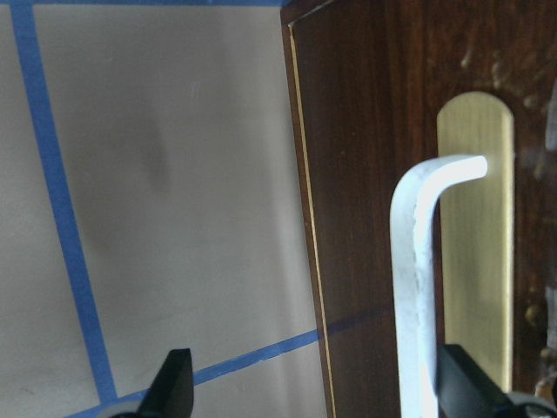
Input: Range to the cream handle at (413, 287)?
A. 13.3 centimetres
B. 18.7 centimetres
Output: A
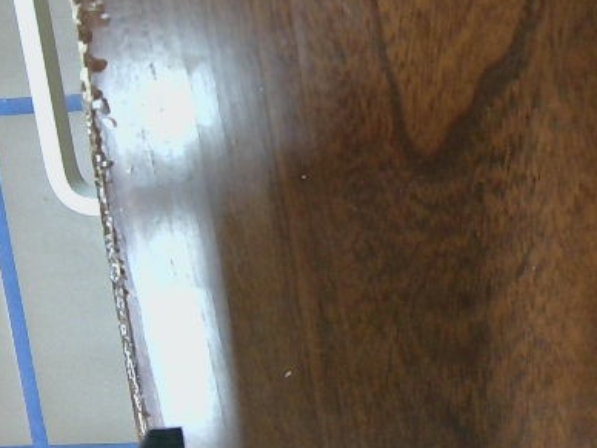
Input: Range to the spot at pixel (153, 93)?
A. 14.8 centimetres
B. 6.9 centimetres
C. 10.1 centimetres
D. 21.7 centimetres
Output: D
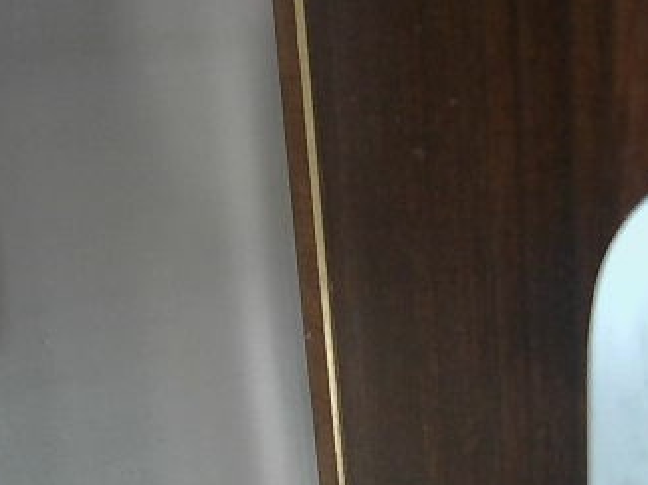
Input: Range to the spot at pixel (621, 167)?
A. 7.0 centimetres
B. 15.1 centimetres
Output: B
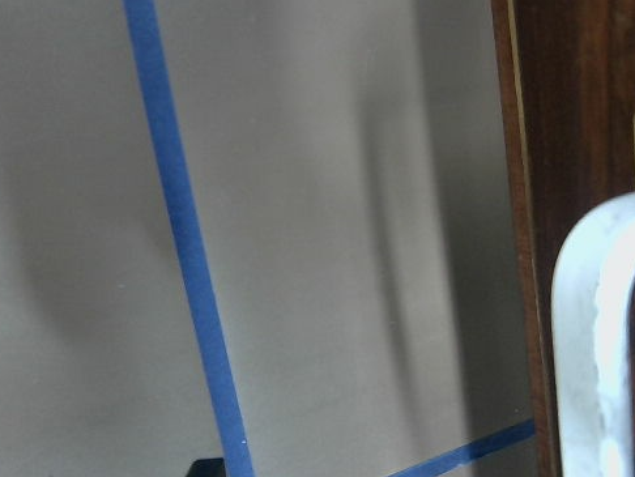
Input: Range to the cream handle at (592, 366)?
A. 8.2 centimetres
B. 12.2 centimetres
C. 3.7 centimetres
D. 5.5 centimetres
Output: B
